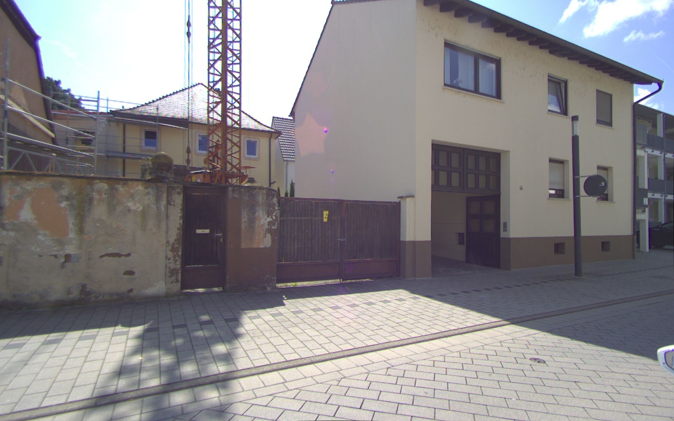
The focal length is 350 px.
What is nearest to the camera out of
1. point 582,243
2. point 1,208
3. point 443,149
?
point 1,208

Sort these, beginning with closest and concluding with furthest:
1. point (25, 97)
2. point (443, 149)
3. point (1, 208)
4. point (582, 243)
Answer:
point (1, 208)
point (443, 149)
point (25, 97)
point (582, 243)

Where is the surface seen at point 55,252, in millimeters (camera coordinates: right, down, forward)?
(-4707, 629, 5728)

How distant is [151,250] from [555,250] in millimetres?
12760

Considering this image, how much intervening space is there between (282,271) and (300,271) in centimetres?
42

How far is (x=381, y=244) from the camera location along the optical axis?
29.9 ft

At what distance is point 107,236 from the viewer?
6068 mm

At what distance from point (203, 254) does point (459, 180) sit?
7.48 meters

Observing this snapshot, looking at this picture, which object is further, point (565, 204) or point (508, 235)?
point (565, 204)

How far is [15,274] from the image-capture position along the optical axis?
5.51 meters

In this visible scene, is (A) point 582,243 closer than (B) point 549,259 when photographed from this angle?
No

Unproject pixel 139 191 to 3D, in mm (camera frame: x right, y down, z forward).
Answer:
(-3658, -387, 6308)

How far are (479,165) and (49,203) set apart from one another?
11.8 metres

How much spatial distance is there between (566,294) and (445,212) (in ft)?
21.9

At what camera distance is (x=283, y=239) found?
25.9 ft

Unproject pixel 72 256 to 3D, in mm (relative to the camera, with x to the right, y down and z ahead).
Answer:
(-4494, 700, 5824)

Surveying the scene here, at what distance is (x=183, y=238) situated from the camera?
694cm

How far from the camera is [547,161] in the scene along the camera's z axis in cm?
1222

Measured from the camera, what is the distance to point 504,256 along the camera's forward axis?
35.9 feet

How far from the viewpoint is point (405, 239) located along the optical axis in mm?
9142

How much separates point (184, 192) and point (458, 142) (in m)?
7.42

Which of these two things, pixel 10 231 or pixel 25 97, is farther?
pixel 25 97

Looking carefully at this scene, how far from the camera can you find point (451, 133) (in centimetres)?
982
